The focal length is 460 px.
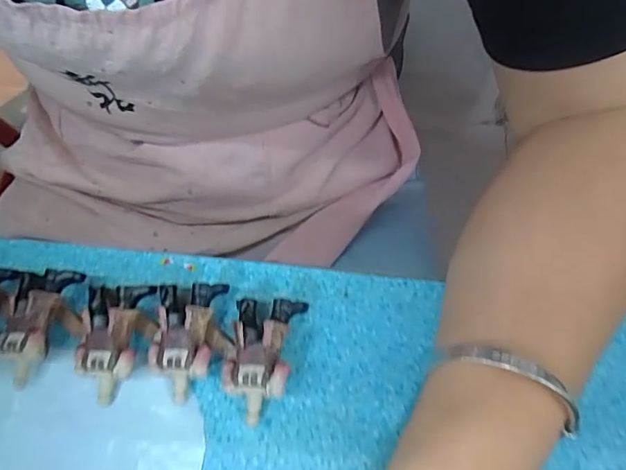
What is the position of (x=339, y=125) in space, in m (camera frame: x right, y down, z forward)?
(0.022, -0.092, 0.388)

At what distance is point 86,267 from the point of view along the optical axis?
0.885ft

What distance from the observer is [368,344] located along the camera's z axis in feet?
0.81

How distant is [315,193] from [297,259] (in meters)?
0.06

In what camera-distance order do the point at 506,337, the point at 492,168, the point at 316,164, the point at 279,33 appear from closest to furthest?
the point at 506,337 < the point at 279,33 < the point at 316,164 < the point at 492,168

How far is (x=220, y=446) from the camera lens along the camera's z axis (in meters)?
0.23

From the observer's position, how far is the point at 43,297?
0.24 meters

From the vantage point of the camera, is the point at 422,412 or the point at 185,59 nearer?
the point at 422,412

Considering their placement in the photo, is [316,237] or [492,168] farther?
[492,168]

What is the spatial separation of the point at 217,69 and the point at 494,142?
3.383ft

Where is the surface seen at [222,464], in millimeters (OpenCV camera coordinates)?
(-44, 111, 223)

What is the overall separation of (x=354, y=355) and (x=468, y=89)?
1.08 m

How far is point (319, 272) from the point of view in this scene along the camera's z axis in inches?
10.33

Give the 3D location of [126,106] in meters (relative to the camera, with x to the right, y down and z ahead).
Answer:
(-0.129, -0.089, 0.319)

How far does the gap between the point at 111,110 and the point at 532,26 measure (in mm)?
267

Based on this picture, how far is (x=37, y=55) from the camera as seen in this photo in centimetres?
24.3

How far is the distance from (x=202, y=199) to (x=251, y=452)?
0.22 meters

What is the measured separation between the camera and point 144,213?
0.42 meters

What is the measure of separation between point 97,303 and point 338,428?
139mm

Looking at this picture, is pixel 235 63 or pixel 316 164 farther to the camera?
pixel 316 164

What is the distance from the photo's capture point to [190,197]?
1.255 ft

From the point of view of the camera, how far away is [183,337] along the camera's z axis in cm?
23.2

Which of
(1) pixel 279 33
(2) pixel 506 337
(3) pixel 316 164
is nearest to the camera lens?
(2) pixel 506 337
